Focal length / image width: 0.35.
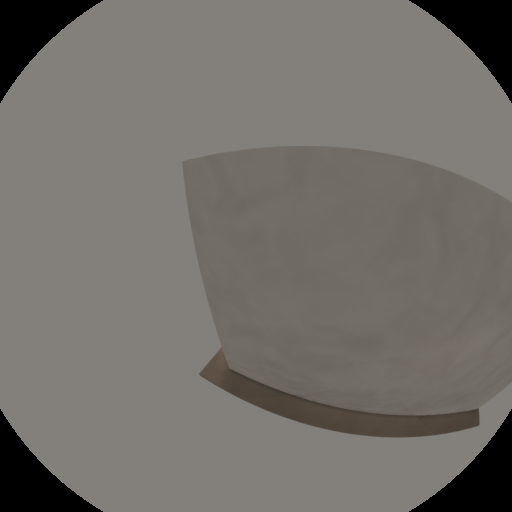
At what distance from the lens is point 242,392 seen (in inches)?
67.99

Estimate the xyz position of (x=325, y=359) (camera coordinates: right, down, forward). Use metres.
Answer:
(0.517, 0.771, 1.116)

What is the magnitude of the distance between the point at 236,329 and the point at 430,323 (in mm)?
1445

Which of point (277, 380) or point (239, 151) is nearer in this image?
point (239, 151)

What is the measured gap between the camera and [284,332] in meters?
1.178

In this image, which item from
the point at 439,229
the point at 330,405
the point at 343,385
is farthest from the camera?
the point at 330,405

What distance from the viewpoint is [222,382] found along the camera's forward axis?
6.065 feet

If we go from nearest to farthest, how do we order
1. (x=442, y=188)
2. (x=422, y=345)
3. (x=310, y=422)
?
(x=442, y=188) < (x=422, y=345) < (x=310, y=422)

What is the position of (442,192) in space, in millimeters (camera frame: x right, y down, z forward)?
(746, -254, 404)

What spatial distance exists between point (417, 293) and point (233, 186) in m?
1.089

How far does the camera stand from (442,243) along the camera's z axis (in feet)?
1.564

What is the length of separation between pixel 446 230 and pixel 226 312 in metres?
1.527

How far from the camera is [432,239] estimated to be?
501 mm

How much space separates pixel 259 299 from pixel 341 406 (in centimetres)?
172.9

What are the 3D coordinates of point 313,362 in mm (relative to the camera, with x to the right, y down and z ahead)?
(452, 838, 1193)

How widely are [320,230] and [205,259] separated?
31.66 inches

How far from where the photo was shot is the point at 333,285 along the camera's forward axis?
0.844 metres

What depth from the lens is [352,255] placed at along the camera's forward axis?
28.84 inches

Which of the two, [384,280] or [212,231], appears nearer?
[384,280]

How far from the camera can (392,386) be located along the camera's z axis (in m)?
0.917

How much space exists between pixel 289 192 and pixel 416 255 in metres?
0.651

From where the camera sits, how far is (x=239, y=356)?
1.702 metres
